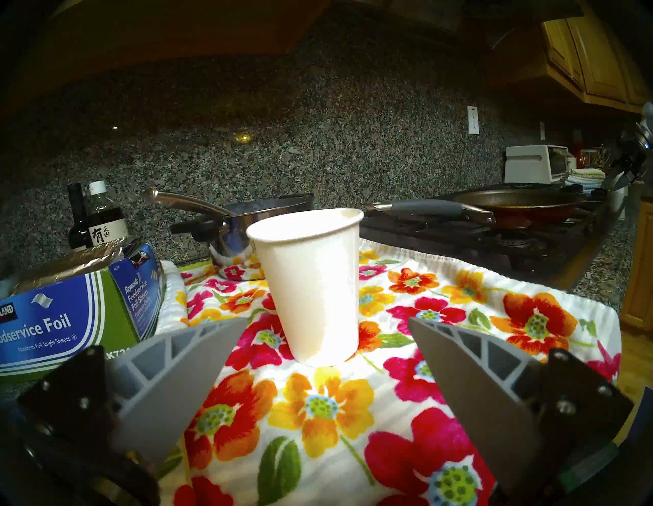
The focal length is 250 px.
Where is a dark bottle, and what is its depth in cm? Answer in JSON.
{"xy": [82, 236], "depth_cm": 38.6}
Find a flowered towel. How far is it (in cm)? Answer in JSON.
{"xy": [361, 431], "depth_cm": 12.9}
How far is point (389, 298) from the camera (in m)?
0.27
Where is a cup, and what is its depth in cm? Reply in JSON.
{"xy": [307, 250], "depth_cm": 14.3}
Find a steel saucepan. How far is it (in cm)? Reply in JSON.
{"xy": [234, 259], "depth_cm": 37.2}
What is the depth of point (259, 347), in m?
0.21
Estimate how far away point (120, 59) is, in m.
0.37
